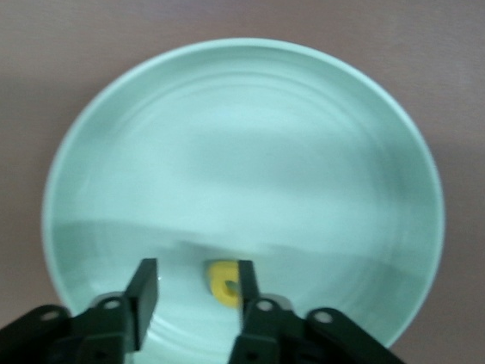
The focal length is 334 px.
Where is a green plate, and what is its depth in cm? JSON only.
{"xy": [245, 166], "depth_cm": 17.9}
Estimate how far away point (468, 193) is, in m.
0.185
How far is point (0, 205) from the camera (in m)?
0.192
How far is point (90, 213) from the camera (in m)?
0.179
